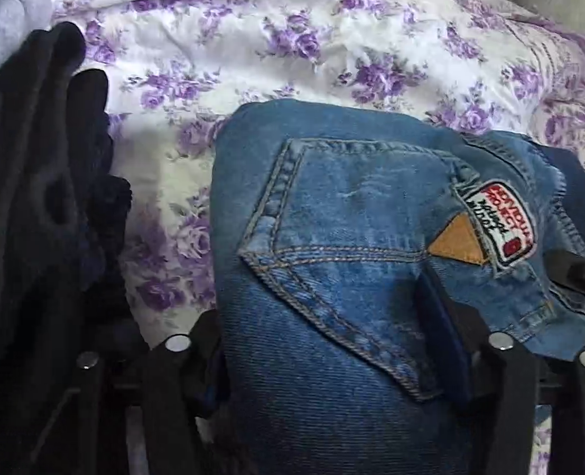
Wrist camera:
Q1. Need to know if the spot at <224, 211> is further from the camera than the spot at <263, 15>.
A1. no

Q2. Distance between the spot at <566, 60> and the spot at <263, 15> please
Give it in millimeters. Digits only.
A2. 359

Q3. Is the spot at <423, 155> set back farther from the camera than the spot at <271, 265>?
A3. yes

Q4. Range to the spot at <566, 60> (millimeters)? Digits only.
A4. 241

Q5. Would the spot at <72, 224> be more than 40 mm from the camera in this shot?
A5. yes

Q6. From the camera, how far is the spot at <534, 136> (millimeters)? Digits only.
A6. 272

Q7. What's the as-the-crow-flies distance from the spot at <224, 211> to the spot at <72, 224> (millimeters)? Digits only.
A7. 52

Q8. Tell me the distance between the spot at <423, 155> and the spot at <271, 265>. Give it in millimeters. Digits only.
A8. 81

